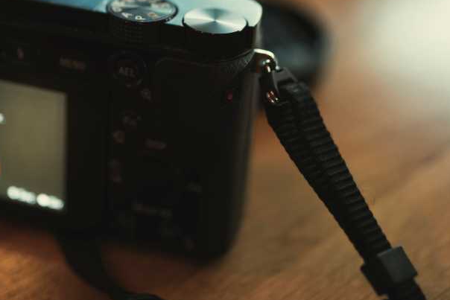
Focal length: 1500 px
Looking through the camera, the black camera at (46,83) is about 15.0 inches away.
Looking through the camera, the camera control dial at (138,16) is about 14.5 inches away.
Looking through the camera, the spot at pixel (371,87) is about 18.7 inches away.
